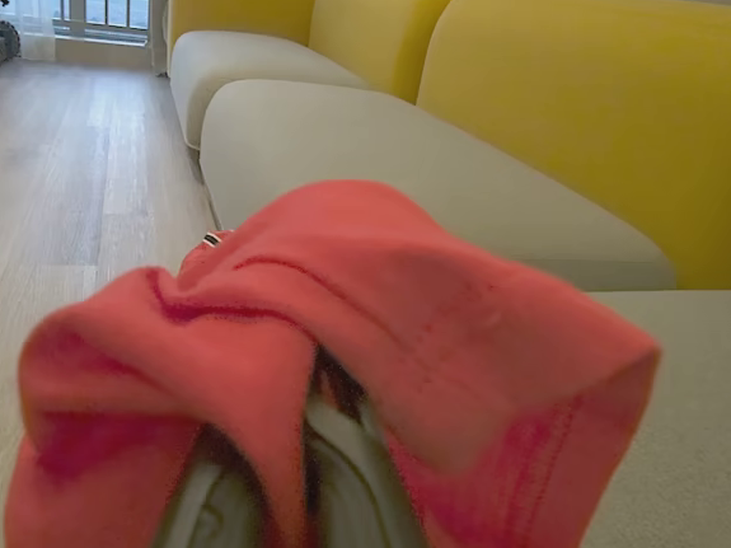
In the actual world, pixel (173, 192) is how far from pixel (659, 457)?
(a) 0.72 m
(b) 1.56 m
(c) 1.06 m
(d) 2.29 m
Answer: b
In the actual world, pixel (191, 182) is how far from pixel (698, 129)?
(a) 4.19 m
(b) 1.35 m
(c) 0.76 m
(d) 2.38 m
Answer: b
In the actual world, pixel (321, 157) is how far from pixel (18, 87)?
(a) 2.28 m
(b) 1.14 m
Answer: a
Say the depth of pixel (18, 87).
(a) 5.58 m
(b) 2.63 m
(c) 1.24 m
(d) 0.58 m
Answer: b
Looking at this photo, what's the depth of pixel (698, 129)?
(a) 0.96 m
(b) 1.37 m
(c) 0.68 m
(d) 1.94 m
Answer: a
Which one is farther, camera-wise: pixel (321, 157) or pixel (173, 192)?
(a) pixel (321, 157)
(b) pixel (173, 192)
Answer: b
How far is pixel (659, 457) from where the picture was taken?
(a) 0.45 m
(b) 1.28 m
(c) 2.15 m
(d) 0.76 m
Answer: a
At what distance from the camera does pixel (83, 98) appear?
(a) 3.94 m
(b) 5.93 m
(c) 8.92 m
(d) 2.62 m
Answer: d
